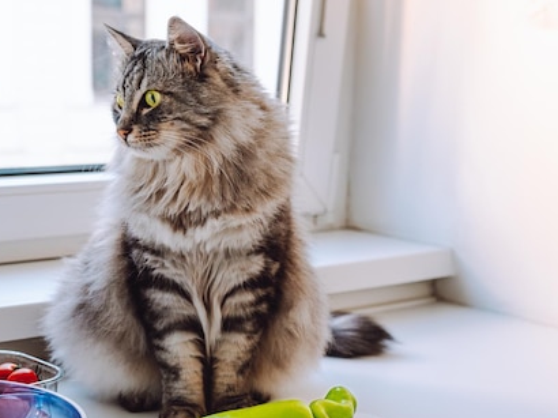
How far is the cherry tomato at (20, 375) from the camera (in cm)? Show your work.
Endpoints: (7, 376), (38, 380)
Real span ≈ 3.9 cm
Span in pixels = √((38 - 7)² + (380 - 376)²) = 31 px
Focal length ≈ 950 px
Depth = focal length × real span / span in pixels = 950 × 3.9 / 31 = 119.5 cm
